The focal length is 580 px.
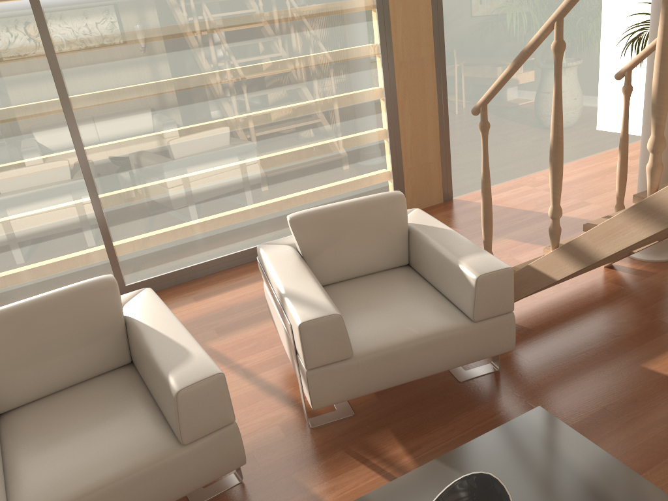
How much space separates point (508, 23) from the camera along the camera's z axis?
15.0 feet

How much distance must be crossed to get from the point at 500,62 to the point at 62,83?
3.23 metres

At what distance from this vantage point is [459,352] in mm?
2317

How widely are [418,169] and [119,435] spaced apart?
10.7 feet

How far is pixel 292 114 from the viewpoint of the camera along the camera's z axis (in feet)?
13.0

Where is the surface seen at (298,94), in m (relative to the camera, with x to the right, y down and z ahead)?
(-0.24, -1.06, 3.94)

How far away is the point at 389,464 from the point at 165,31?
275 centimetres

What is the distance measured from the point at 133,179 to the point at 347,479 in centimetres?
236

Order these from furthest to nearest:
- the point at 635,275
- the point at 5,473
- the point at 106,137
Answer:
the point at 106,137 > the point at 635,275 > the point at 5,473

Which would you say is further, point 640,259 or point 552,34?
point 552,34

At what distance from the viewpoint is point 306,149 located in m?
4.09

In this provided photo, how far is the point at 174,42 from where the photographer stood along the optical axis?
11.4 ft

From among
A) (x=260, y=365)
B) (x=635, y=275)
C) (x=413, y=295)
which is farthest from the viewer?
(x=635, y=275)

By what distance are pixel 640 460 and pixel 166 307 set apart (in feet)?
6.07

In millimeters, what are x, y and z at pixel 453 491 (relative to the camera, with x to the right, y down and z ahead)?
(315, 639, 1533)

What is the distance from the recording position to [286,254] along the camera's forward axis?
267cm

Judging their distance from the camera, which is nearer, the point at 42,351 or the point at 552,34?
the point at 42,351

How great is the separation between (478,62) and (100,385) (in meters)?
3.69

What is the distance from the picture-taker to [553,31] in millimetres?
4799

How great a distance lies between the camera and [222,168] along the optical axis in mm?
3855

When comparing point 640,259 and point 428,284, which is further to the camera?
point 640,259

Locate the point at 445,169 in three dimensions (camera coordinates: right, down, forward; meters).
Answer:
(0.91, -0.65, 4.70)

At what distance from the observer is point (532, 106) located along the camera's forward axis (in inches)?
194
